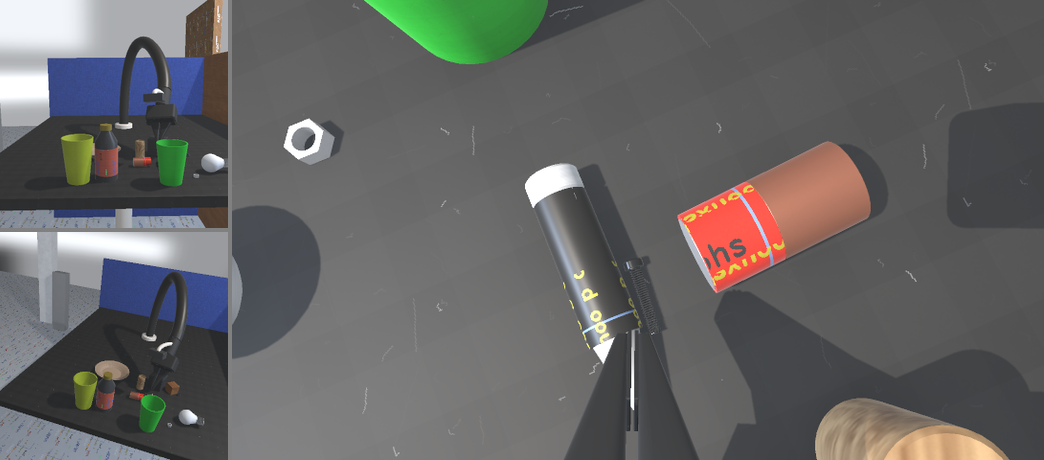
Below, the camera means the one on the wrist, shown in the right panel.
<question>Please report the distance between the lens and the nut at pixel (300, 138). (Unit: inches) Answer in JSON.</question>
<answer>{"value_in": 7.9}</answer>
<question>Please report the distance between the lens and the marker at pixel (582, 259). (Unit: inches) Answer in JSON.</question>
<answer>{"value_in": 6.7}</answer>
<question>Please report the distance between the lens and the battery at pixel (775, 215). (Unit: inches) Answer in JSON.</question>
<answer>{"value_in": 6.3}</answer>
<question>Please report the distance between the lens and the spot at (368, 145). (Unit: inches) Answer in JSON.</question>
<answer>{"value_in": 8.0}</answer>
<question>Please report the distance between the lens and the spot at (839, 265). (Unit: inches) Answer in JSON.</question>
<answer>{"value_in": 7.1}</answer>
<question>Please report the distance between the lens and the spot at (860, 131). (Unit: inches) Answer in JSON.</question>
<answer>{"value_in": 7.4}</answer>
